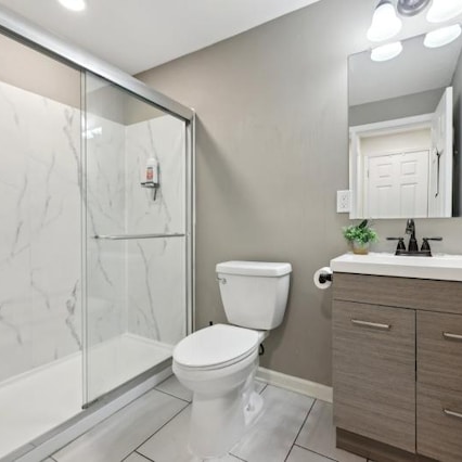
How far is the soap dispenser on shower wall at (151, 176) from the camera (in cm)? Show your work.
Edges: (151, 157), (154, 200)
True span: about 31.4 cm
Span in the image = sqrt((154 - 151)^2 + (200 - 157)^2) = 43 px
Focal length: about 290 px
Depth = focal length * true span / span in the image = 290 * 31.4 / 43 = 211.8 cm
